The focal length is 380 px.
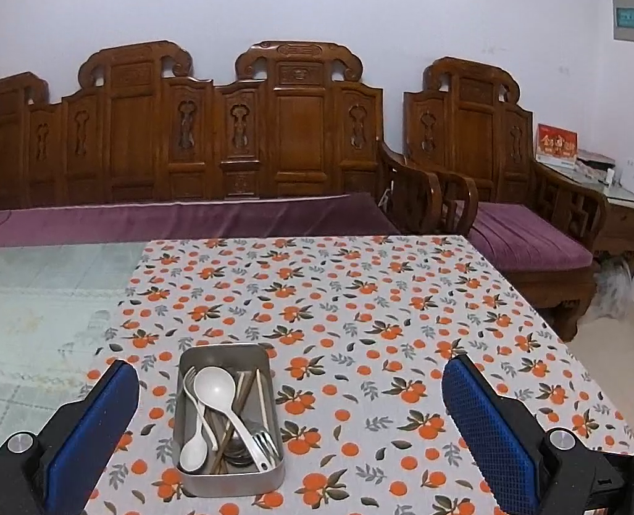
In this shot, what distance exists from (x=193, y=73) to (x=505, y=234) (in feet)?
4.588

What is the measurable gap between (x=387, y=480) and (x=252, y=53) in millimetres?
1513

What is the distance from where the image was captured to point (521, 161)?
1.638 m

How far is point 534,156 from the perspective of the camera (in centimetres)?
165.1

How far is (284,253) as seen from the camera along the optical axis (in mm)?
882

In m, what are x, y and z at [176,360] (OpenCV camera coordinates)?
(-0.216, 0.162, 0.547)

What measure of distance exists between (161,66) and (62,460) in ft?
5.360

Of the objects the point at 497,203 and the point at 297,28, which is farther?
the point at 497,203

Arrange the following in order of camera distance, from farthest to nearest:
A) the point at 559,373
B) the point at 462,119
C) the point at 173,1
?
1. the point at 462,119
2. the point at 173,1
3. the point at 559,373

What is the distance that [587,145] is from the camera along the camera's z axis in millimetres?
1706

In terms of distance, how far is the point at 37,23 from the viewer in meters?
1.139

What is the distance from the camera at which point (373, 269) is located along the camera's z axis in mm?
840

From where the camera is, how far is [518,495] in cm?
6.5

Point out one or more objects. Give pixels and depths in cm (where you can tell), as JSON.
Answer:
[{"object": "white fork", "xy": [262, 441], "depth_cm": 41.6}, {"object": "orange-print tablecloth", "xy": [385, 360], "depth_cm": 58.3}, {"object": "armchair", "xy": [496, 181], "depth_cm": 164.4}, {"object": "rectangular metal tin", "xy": [231, 477], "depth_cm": 34.0}, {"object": "glass-topped table", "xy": [15, 304]}, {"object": "wooden sofa", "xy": [181, 156], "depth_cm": 145.3}]

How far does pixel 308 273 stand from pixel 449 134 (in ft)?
3.783

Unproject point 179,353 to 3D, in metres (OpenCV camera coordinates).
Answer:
(-0.217, 0.154, 0.562)

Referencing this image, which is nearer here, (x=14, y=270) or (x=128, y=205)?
(x=14, y=270)

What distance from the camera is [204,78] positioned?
4.654ft
